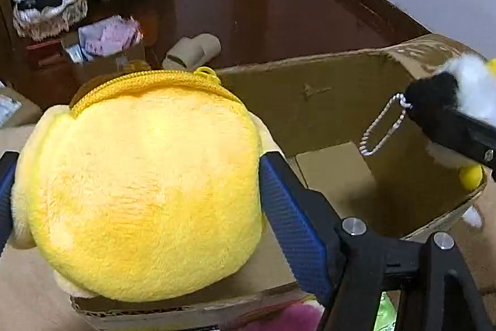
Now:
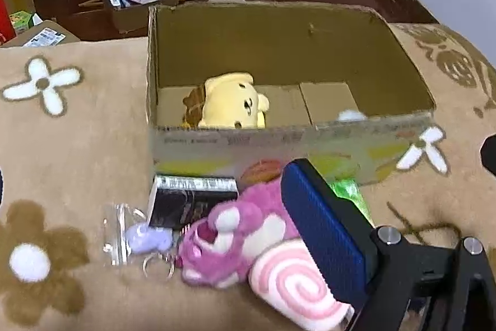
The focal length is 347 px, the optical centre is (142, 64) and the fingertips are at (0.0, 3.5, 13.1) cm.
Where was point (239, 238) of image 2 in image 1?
out of view
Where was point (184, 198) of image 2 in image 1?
out of view
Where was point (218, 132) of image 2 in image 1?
[179, 311]
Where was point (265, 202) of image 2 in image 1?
out of view
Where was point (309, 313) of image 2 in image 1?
out of view
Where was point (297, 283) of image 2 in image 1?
out of view
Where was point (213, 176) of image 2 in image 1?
[187, 330]
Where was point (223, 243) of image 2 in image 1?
out of view
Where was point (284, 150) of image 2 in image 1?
[280, 298]
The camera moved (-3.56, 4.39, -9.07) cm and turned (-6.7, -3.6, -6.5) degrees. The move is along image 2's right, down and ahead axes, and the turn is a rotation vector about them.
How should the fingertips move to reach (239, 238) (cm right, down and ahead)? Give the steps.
Same point in image 1: out of view, so can't triangulate
Estimated depth ≈ 21.7 cm
Right of the camera ≈ 6.9 cm
Down from the camera ≈ 12.3 cm
Offset = (right, down, depth) - fingertips = (6.9, 12.3, 21.7) - (0.0, 3.5, 13.1) = (6.9, 8.8, 8.6) cm
Is that point where the fingertips would close? no
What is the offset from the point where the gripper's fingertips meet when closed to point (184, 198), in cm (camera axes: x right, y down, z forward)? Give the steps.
Same point in image 1: out of view, so can't triangulate
Estimated depth ≈ 24.2 cm
Right of the camera ≈ 3.1 cm
Down from the camera ≈ 9.9 cm
Offset = (right, down, depth) - fingertips = (3.1, 9.9, 24.2) - (0.0, 3.5, 13.1) = (3.1, 6.4, 11.1) cm
Is that point where the fingertips would close? no
